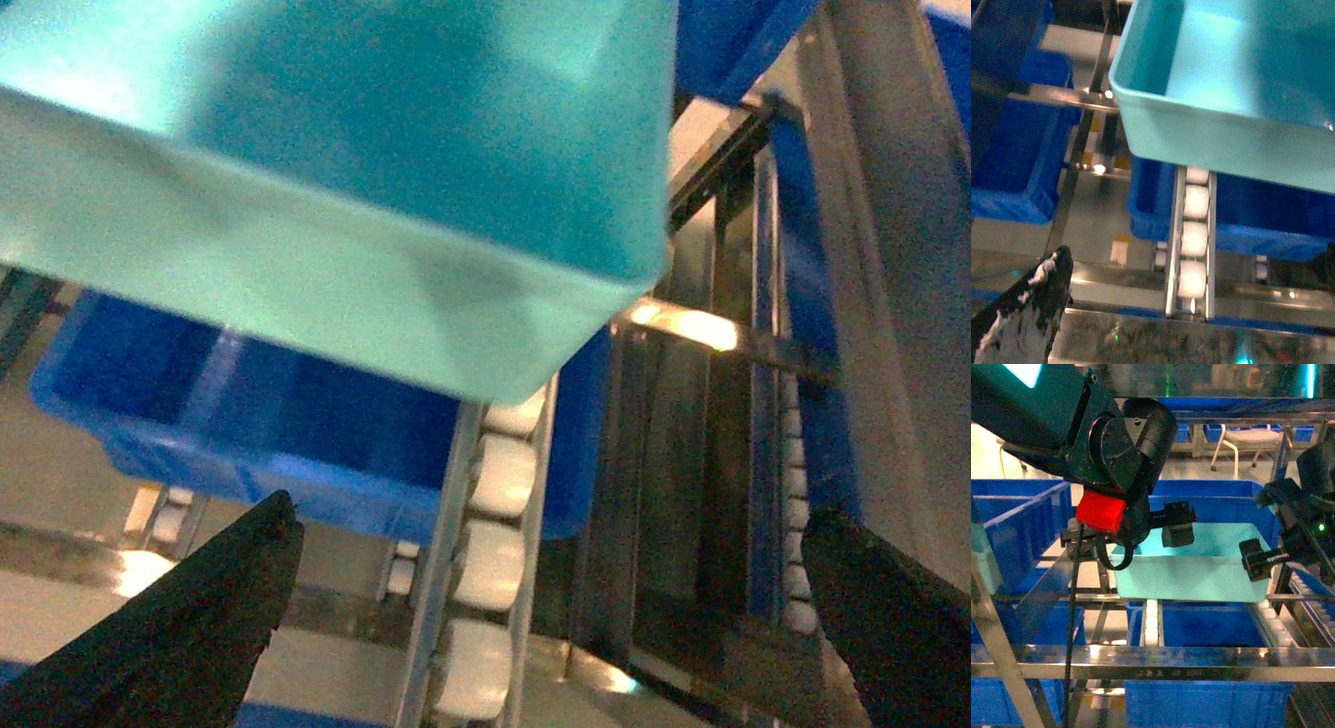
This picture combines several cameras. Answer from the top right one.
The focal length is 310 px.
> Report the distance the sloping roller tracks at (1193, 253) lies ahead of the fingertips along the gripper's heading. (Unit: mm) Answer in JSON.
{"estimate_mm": 127}
